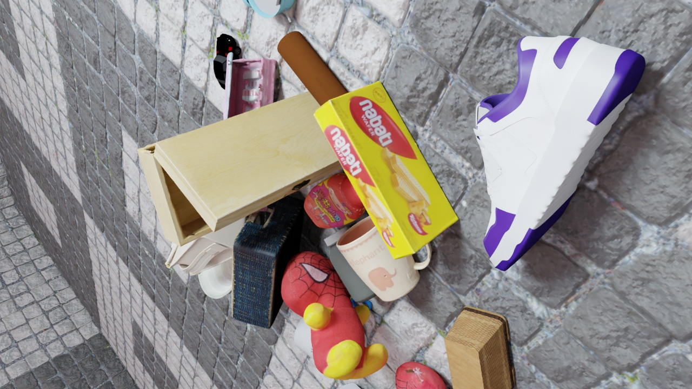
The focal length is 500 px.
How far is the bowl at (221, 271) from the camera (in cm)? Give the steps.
Edge pixels: (231, 223), (217, 299)
Real span ≈ 14.4 cm
Span in the image = √((231 - 217)² + (299 - 223)²) = 77 px
Distance = focal length · real span / span in the image = 500 · 14.4 / 77 = 93.5 cm
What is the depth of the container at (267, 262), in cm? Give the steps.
Edge pixels: (288, 195), (247, 323)
Real span ≈ 22.3 cm
Span in the image = √((288 - 247)² + (323 - 195)²) = 134 px
Distance = focal length · real span / span in the image = 500 · 22.3 / 134 = 83.2 cm
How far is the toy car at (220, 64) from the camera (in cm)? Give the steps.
Edge pixels: (231, 35), (222, 88)
Real span ≈ 8.6 cm
Span in the image = √((231 - 222)² + (88 - 35)²) = 54 px
Distance = focal length · real span / span in the image = 500 · 8.6 / 54 = 79.6 cm
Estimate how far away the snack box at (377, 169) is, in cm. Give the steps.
Edge pixels: (343, 93), (427, 243)
Real span ≈ 20.6 cm
Span in the image = √((427 - 343)² + (243 - 93)²) = 172 px
Distance = focal length · real span / span in the image = 500 · 20.6 / 172 = 59.9 cm
